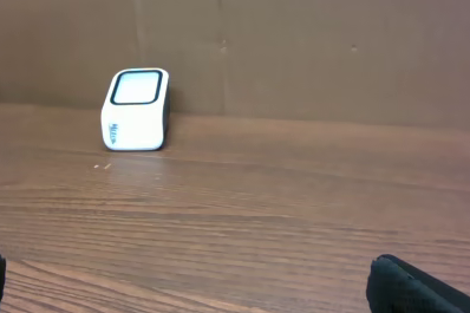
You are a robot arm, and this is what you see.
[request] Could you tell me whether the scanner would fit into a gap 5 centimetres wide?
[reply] No
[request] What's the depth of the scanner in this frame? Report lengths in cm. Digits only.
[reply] 54.3
